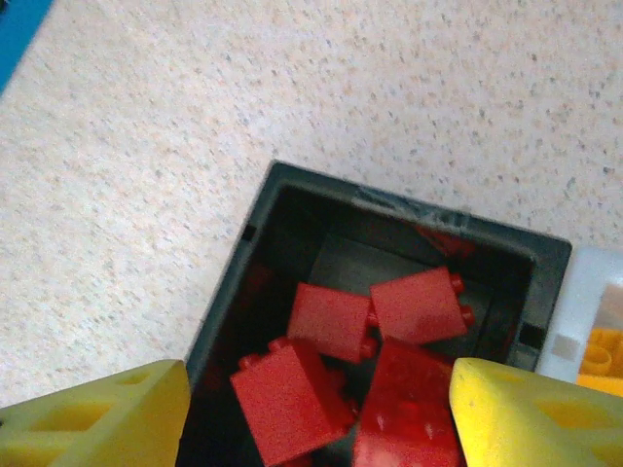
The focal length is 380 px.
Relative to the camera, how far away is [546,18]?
232 mm

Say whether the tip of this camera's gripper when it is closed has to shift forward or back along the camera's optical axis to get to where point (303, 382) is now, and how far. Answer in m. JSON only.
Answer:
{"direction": "forward", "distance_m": 0.060}

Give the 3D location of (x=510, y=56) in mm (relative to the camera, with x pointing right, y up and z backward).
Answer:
(122, 111, -233)

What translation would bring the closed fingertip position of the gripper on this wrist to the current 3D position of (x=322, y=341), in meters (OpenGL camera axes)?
(0.003, -0.017, -0.094)

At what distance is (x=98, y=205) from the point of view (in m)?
0.298

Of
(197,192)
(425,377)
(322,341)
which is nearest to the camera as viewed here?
(425,377)

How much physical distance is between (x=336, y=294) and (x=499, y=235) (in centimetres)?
8.3

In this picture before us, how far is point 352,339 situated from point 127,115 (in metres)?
0.265

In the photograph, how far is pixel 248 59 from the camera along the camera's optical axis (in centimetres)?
29.2

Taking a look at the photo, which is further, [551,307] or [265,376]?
[265,376]

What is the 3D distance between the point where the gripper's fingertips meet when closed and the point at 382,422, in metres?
0.049

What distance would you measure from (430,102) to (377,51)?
0.186 feet

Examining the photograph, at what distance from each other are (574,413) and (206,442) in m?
0.148

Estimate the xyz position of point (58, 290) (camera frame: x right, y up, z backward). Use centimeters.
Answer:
(-19.3, -4.0, -28.7)

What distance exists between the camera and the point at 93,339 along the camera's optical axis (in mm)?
267

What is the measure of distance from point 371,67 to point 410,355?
196 millimetres

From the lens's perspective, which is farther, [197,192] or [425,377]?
[197,192]

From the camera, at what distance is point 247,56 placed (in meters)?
0.293

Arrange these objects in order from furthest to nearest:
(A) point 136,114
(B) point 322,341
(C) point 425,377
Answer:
(A) point 136,114, (B) point 322,341, (C) point 425,377

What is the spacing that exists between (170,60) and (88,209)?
140 mm

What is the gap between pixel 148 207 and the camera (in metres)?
0.283

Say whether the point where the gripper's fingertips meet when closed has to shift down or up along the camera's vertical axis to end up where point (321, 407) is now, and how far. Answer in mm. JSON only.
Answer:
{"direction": "down", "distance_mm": 32}

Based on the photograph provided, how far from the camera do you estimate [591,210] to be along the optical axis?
0.198m

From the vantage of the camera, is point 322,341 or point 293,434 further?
point 322,341

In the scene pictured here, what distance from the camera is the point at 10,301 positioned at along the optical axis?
0.980 feet

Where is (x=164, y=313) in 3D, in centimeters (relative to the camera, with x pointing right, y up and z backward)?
(-10.0, -5.1, -25.6)

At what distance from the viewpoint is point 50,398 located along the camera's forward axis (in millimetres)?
70
